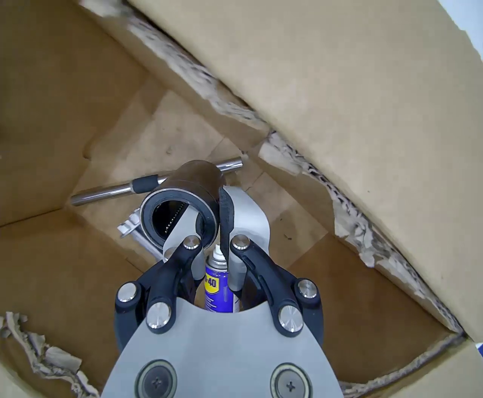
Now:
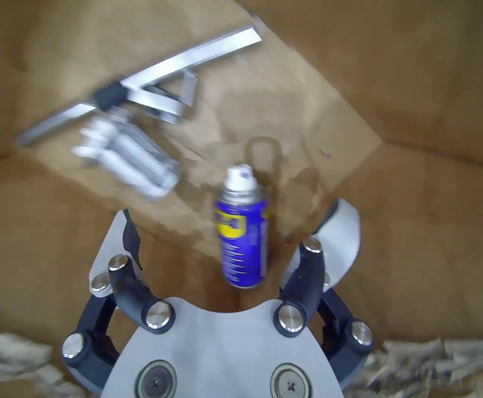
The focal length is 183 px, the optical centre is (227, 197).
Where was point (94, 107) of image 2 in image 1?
[131, 189]
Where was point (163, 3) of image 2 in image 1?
[189, 138]
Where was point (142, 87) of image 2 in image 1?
[167, 184]
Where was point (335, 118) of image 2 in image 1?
[293, 215]
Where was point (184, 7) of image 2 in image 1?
[202, 142]
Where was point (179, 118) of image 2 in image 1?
[187, 203]
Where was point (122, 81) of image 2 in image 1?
[155, 179]
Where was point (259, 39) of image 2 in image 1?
[241, 165]
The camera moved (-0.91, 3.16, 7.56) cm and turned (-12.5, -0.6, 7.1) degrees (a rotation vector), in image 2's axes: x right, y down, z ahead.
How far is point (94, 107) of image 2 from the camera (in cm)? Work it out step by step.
In image 1: (131, 189)
Lens distortion: small
Without the rotation = (131, 189) rotated by (12.5, 0.6, -7.1) degrees = (128, 161)
Shift in y = 161 - 107 = 54 px
Pixels from centre = 161 - 197 = -36 px
Depth = (focal length · move down - pixels from centre · move ahead) / shift = (183 · 3.16 - (-36) · 7.56) / 54 = (578.28 - (-272.16)) / 54 = 850.44 / 54 = 15.7 cm
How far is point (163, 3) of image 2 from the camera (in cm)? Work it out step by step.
In image 1: (189, 138)
Lens distortion: too large to triangulate
Depth ≈ 12.0 cm
